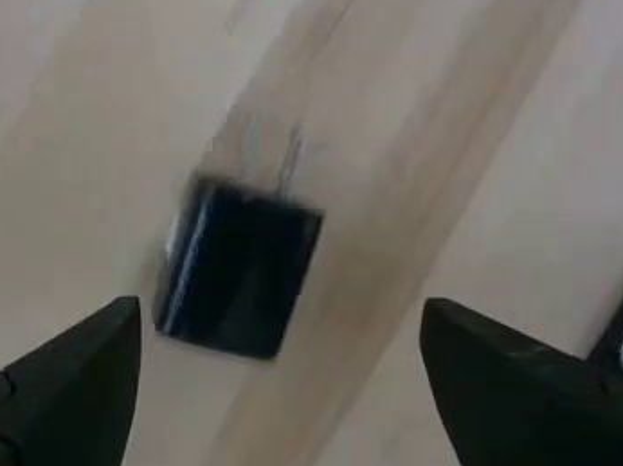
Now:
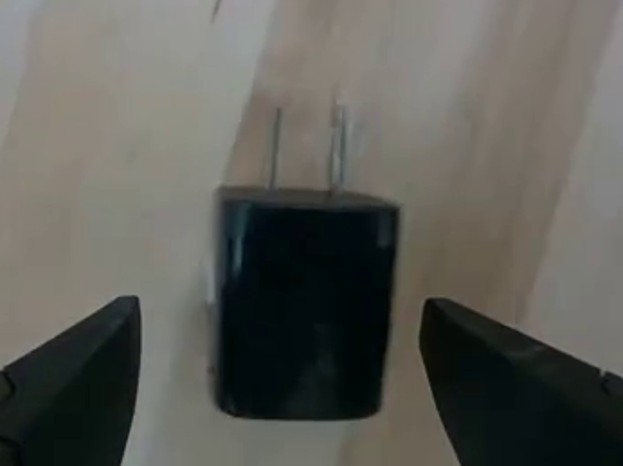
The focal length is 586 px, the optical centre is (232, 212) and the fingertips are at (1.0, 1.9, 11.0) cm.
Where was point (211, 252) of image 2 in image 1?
[177, 216]
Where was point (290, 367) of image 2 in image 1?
[219, 310]
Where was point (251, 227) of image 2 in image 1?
[215, 202]
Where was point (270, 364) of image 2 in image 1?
[203, 308]
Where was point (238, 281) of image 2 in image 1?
[196, 240]
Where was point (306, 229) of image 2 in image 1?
[255, 212]
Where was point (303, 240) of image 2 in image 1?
[251, 220]
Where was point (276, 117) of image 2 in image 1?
[251, 123]
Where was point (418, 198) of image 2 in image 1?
[340, 212]
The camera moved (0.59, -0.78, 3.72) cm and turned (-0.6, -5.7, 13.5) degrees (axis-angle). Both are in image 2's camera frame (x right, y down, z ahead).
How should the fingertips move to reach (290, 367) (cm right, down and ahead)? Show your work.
Same point in image 1: (219, 310)
Lens distortion: small
Corrected for the turn = (219, 310) rotated by (0.6, 5.7, -13.5) degrees = (299, 298)
Disparity in y = 298 − 367 = -69 px
Pixels from centre = 298 − 212 = 86 px
Depth = (focal length × move down − pixels from centre × move ahead) ÷ disparity = (586 × (-0.78) − 86 × 3.72) ÷ (-69) = (-457.08 − 319.92) ÷ (-69) = -777 ÷ (-69) = 11.3 cm
Right of the camera = (x − centre x) × depth ÷ focal length = (290 − 232) × 11.3 ÷ 586 = 1.1 cm
Down from the camera = (y − centre y) × depth ÷ focal length = (367 − 212) × 11.3 ÷ 586 = 3.0 cm
From the fingertips = (right, down, depth) − fingertips = (1.1, 3.0, 11.3) − (1.0, 1.9, 11.0) = (0.1, 1.1, 0.3) cm
Would the fingertips close on that exact spot? maybe
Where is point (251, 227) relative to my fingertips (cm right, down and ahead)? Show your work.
Same point in image 1: (215, 202)
Lens distortion: small
Corrected for the turn = (215, 202) rotated by (0.6, 5.7, -13.5) degrees = (270, 193)
Disparity in y = 193 − 227 = -34 px
Pixels from centre = 193 − 212 = -19 px
Depth = (focal length × move down − pixels from centre × move ahead) ÷ disparity = (586 × (-0.78) − (-19) × 3.72) ÷ (-34) = (-457.08 − (-70.68)) ÷ (-34) = -386.4 ÷ (-34) = 11.4 cm
Right of the camera = (x − centre x) × depth ÷ focal length = (251 − 232) × 11.4 ÷ 586 = 0.4 cm
Down from the camera = (y − centre y) × depth ÷ focal length = (227 − 212) × 11.4 ÷ 586 = 0.3 cm
From the fingertips = (right, down, depth) − fingertips = (0.4, 0.3, 11.4) − (1.0, 1.9, 11.0) = (-0.6, -1.6, 0.4) cm
Would the fingertips close on that exact spot? maybe
